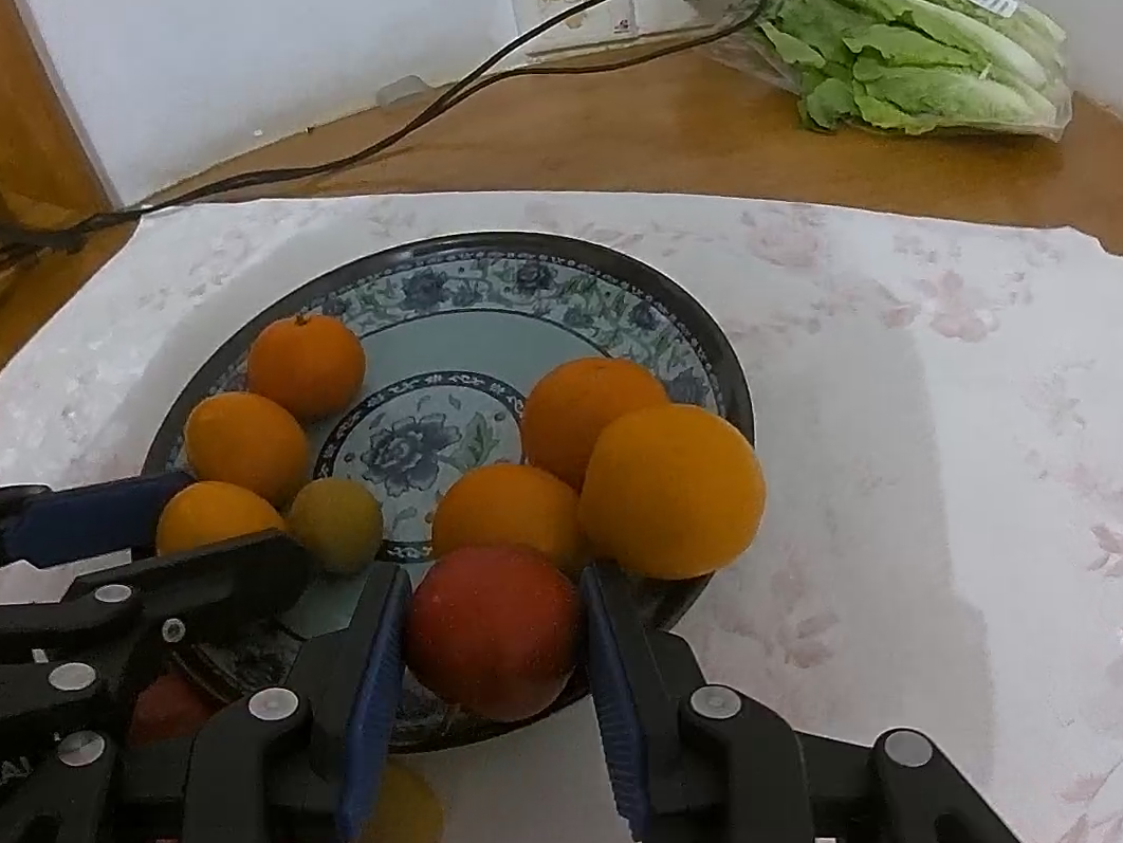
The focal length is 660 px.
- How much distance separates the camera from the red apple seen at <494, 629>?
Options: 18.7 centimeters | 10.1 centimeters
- 10.1 centimeters
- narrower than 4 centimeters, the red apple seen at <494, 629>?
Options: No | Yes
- Yes
